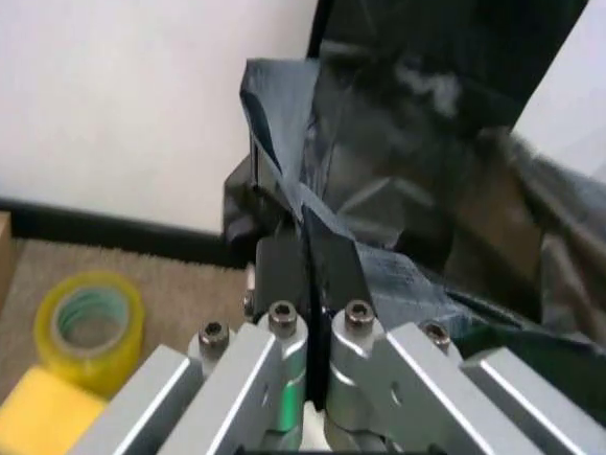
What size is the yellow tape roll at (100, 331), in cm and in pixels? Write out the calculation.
Actual size: about 12.9 cm
Opposite edges: (40, 304), (140, 349)
Apparent size = sqrt((140 - 40)^2 + (349 - 304)^2) = 110 px
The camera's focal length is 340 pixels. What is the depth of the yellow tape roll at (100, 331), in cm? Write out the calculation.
Depth = focal length * actual size / apparent size = 340 * 12.9 / 110 = 39.9 cm
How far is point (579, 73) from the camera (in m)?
0.494
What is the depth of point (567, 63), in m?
0.483
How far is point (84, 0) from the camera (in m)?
0.375
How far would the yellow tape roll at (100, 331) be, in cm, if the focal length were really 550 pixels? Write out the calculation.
Depth = focal length * actual size / apparent size = 550 * 12.9 / 110 = 64.5 cm
